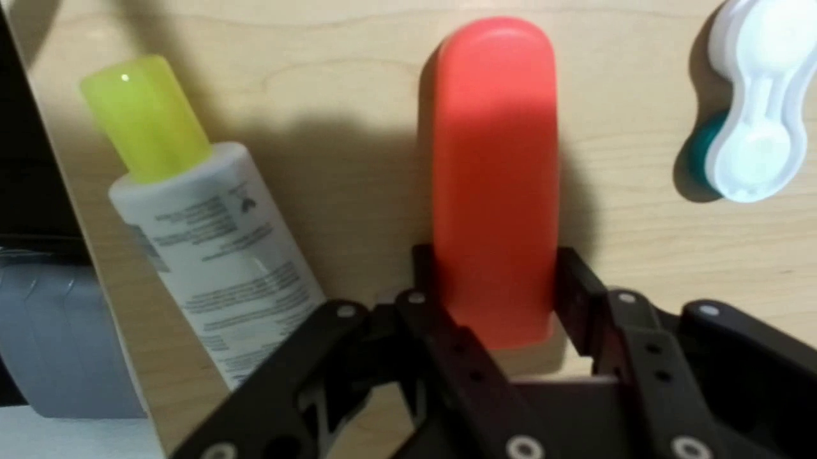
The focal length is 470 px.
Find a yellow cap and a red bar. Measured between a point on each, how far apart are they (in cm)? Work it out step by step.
Yellow cap: pixel (150, 121), depth ≈ 12.2 cm
Red bar: pixel (495, 165), depth ≈ 14.1 cm
Offset across the image ≈ 9.3 cm
Depth offset = 14.1 − 12.2 = 1.9 cm
Straight-line distance = √(offset across the image² + depth offset²) = √(9.3² + 1.9²) = 9.5 cm
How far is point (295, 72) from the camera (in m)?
0.142
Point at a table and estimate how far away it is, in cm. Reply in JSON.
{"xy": [357, 37], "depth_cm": 13.9}
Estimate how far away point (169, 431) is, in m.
0.194
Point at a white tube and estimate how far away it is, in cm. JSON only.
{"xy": [221, 267], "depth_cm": 13.9}
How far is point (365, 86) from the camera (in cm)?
14.5
